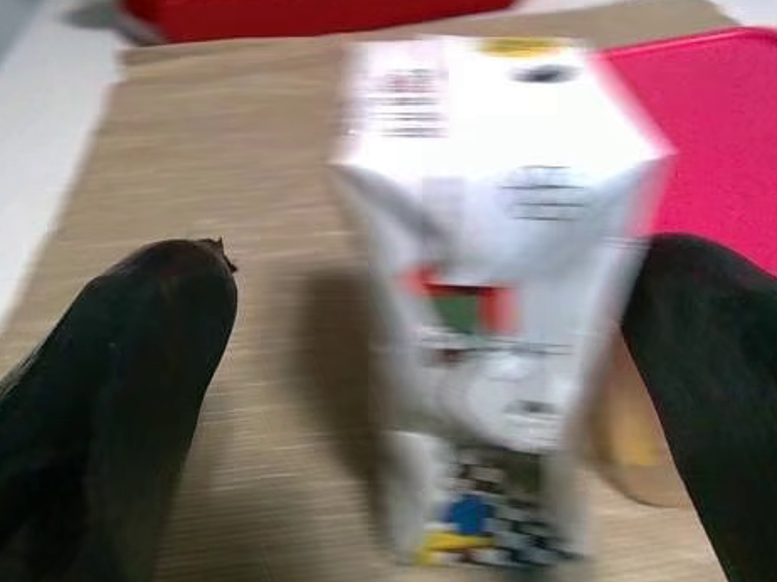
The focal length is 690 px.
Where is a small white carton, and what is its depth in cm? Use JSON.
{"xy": [495, 278], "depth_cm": 8.9}
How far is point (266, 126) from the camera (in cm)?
30.9
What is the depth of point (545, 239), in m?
0.086
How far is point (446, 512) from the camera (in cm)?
12.8
